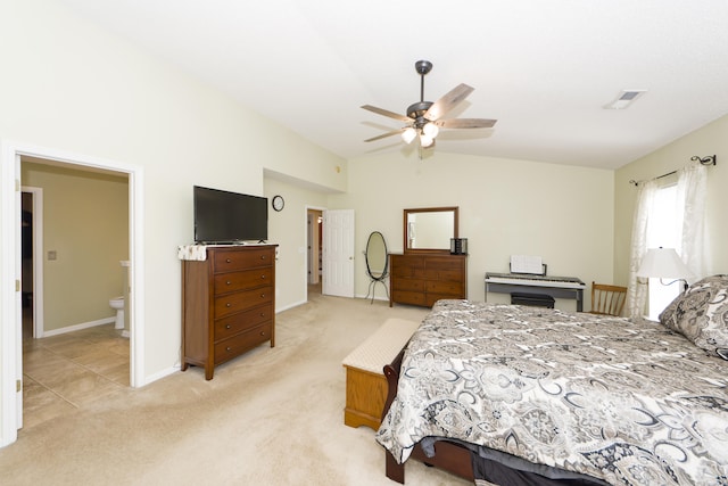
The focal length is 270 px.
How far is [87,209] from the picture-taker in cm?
402

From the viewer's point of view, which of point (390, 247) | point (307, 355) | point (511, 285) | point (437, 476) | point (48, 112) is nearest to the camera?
point (437, 476)

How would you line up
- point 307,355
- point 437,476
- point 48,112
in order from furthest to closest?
point 307,355
point 48,112
point 437,476

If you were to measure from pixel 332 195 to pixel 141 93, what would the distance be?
164 inches

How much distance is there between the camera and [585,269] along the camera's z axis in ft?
14.8

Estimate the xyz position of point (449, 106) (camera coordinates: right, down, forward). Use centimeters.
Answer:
(65, -103, 208)

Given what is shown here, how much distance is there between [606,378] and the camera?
52.2 inches

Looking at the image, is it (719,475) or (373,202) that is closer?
(719,475)

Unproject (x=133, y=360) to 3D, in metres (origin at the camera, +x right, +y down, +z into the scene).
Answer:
(-2.07, 1.05, 2.46)

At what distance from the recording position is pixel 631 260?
3357 mm

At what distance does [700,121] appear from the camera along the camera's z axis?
241 centimetres

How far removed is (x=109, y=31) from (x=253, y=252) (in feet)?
7.20

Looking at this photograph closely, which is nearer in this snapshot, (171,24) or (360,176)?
(171,24)

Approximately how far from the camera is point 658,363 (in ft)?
4.84

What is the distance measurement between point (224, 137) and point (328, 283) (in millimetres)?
3926

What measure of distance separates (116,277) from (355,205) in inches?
172

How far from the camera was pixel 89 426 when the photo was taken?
1.95m

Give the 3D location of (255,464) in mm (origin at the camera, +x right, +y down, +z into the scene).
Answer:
(-651, 1330, 1647)

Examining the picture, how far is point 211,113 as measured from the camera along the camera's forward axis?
309 centimetres

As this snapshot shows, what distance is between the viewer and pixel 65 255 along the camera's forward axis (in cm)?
384

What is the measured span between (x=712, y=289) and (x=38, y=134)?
15.4 ft

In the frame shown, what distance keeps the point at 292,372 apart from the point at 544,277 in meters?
4.17

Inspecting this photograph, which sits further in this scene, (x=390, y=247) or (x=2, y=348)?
(x=390, y=247)
